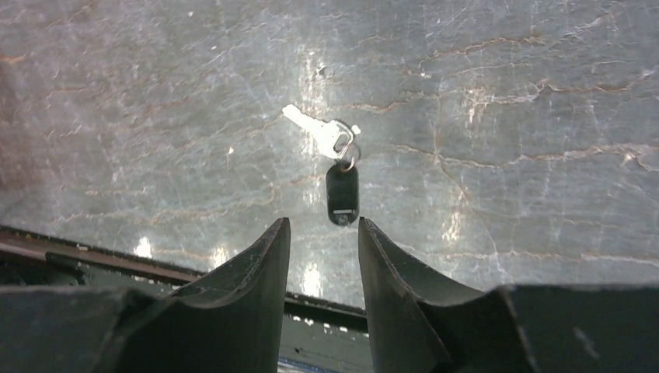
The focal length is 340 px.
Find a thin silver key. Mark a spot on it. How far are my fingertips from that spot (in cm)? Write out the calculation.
Where the fingertips would meet: pixel (323, 226), depth: about 14.9 cm
Thin silver key: pixel (326, 131), depth: about 23.1 cm
Forward = object depth - fingertip depth = 23.1 - 14.9 = 8.2 cm
Right of the fingertips: about 0.1 cm
Down from the fingertips: about -5.6 cm
Straight-line distance = sqrt(forward^2 + right^2 + down^2) = sqrt(8.2^2 + 0.1^2 + (-5.6)^2) = 9.9 cm
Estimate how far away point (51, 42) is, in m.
0.265
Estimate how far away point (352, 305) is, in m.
0.283
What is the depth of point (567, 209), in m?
0.207
